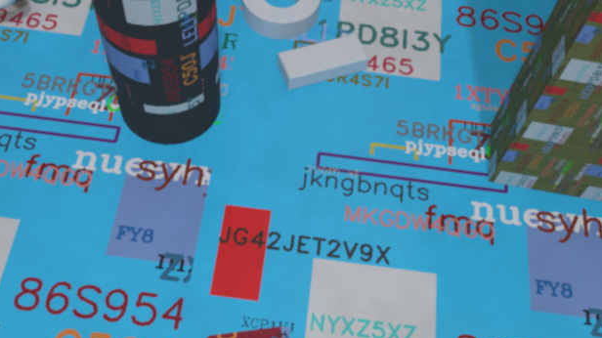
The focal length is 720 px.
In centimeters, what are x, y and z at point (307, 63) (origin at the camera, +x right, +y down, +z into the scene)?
(0.5, -8.0, 55.6)

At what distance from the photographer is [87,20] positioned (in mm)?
582

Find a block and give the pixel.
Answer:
[322, 61]

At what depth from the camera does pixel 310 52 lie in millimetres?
562

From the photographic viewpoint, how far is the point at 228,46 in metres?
0.579

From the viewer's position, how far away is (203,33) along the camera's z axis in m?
0.448

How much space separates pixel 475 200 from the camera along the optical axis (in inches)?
20.61

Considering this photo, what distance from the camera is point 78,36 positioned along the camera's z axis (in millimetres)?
573

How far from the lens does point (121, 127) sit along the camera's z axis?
1.750ft

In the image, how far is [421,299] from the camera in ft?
1.582
